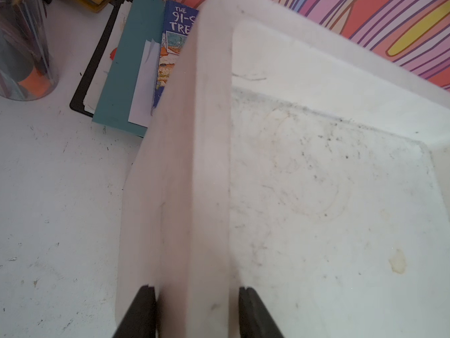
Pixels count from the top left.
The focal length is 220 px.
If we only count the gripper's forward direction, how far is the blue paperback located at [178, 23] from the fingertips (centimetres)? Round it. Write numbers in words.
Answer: thirty-seven centimetres
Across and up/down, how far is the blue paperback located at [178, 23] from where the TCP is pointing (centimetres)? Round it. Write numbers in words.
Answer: left: four centimetres; up: thirteen centimetres
